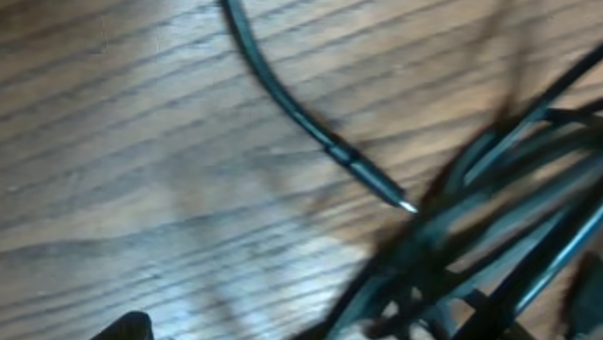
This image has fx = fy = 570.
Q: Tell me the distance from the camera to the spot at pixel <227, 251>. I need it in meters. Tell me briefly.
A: 0.172 m or so.
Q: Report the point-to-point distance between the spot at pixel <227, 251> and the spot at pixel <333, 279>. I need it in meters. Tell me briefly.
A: Around 0.038 m.
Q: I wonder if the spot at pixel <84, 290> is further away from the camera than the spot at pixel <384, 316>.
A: no
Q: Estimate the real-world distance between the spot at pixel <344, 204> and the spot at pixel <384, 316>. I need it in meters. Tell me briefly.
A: Estimated: 0.048 m.
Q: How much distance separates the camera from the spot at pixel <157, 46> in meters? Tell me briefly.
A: About 0.145 m.
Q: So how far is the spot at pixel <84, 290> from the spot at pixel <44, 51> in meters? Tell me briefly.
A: 0.067 m
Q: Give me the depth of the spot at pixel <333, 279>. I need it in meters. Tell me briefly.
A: Roughly 0.187 m.
